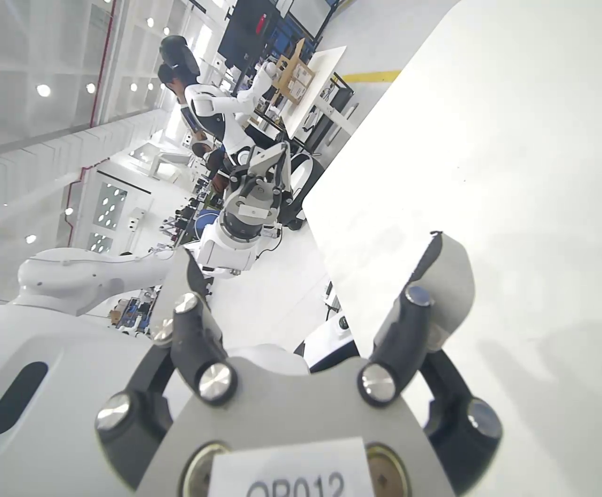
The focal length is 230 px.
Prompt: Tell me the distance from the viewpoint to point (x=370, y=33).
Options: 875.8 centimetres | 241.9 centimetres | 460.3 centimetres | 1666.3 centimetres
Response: 241.9 centimetres

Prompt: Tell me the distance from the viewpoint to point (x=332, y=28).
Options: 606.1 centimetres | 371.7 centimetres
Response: 371.7 centimetres

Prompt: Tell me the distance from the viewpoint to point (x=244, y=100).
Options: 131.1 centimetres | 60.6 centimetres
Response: 131.1 centimetres

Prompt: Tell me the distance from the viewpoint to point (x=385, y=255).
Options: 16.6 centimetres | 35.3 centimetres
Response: 35.3 centimetres

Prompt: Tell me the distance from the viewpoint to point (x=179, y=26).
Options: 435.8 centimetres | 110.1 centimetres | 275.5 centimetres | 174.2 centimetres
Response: 435.8 centimetres

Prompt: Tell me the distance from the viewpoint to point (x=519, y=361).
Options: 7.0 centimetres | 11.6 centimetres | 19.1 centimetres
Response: 19.1 centimetres

